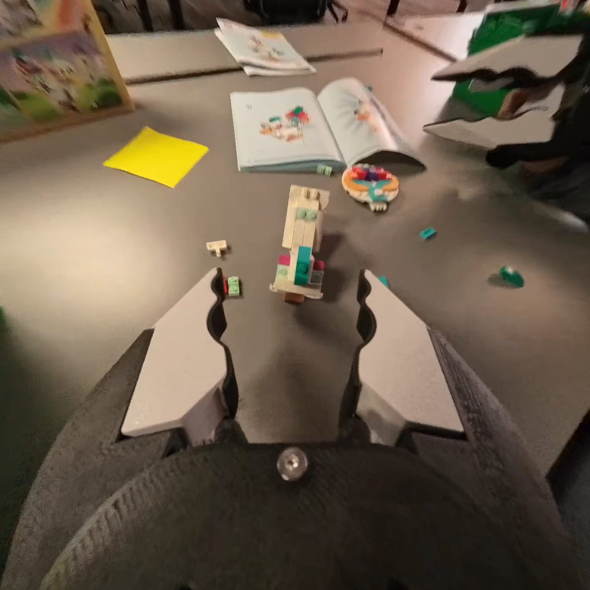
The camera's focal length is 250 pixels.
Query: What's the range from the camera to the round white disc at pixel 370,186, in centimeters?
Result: It's about 26.8cm away.
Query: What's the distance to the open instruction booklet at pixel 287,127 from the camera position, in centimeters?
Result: The open instruction booklet at pixel 287,127 sits about 31.5cm away.
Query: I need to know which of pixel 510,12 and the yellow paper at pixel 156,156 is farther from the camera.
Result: Pixel 510,12, by depth.
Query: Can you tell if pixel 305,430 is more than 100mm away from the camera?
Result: yes
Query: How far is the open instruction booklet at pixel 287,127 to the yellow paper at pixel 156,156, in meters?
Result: About 0.161m apart.
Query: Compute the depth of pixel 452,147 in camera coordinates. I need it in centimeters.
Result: It's about 35.5cm away.
